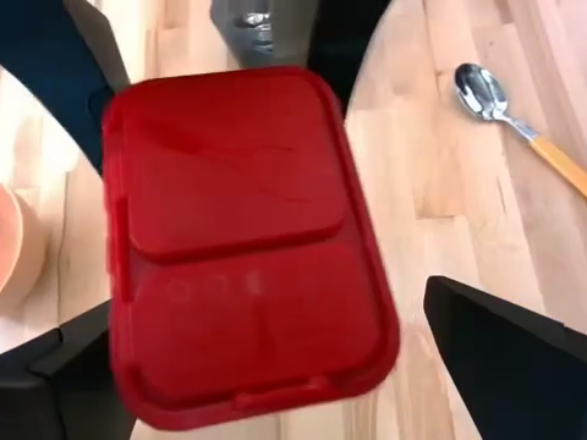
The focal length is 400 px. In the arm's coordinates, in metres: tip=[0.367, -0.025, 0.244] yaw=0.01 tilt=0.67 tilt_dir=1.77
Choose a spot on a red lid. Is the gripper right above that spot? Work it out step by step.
Red lid: at (253, 328)
Where the gripper would land: (298, 292)
Offset right in the picture ≈ -0.003 m
Offset up in the picture ≈ -0.012 m
Picture right, in the arm's axes = (cos(yaw), sin(yaw)) = (cos(0.01), sin(0.01)) = (1.000, 0.010)
Picture up, in the arm's axes = (-sin(yaw), cos(yaw)) = (-0.010, 1.000)
Move = offset right * picture right + offset up * picture up = -0.003 * (1.000, 0.010) + (-0.012) * (-0.010, 1.000) = (-0.003, -0.012) m
Goal = tip + move = (0.367, -0.025) + (-0.003, -0.012) = (0.364, -0.037) m
Length of the move = sqrt((-0.003)^2 + (-0.012)^2) = 0.012 m
Lined up (within 0.02 m)? 0.012 < 0.02, so yes
